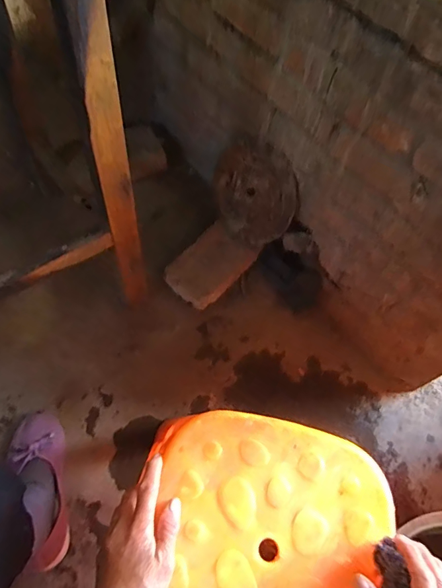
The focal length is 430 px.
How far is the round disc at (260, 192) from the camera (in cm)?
80.3
